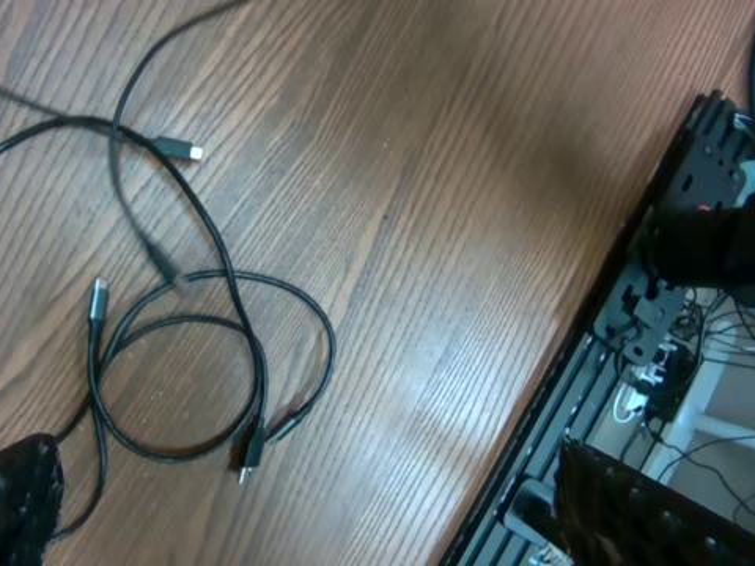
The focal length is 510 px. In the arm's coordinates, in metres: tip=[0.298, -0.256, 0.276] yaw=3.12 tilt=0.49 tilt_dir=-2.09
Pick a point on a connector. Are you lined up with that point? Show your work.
Connector: at (254, 445)
Going straight down, the gripper lands at: (217, 318)
Offset right in the image ~ 0.025 m
Offset up in the image ~ -0.092 m
Image right, in the arm's axes = (cos(yaw), sin(yaw)) = (cos(3.12), sin(3.12)) = (-1.000, 0.022)
Image up, in the arm's axes = (-sin(yaw), cos(yaw)) = (-0.022, -1.000)
Move = offset right * image right + offset up * image up = 0.025 * (-1.000, 0.022) + (-0.092) * (-0.022, -1.000) = (-0.023, 0.093) m
New position = tip + move = (0.298, -0.256) + (-0.023, 0.093) = (0.275, -0.163) m
Distance to move = sqrt((-0.023)**2 + 0.093**2) = 0.096 m
Lined up (within 0.02 m)? 0.096 >= 0.02, so no
